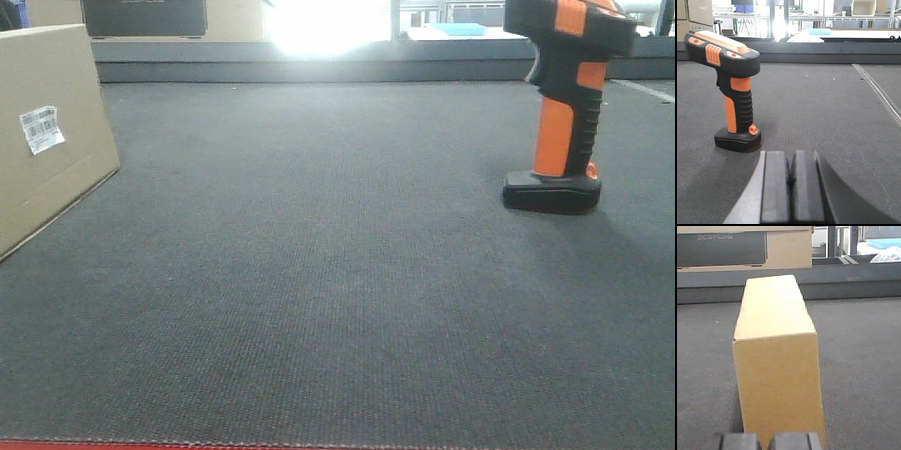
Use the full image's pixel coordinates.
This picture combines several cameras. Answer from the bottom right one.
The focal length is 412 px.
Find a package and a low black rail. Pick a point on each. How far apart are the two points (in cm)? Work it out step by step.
Package: pixel (777, 357), depth ~ 26.9 cm
Low black rail: pixel (833, 278), depth ~ 98.2 cm
Offset across the image ~ 23.3 cm
Depth offset = 98.2 - 26.9 = 71.3 cm
Total distance = sqrt(offset across the image**2 + depth offset**2) = sqrt(23.3**2 + 71.3**2) = 75.0 cm
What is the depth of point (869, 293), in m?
0.994
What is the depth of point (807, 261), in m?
1.000
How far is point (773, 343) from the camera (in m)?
0.263
